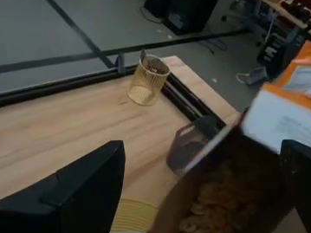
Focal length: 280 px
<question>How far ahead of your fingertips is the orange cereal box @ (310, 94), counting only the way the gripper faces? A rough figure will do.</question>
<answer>9 centimetres</answer>
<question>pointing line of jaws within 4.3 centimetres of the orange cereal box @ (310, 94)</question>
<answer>no</answer>
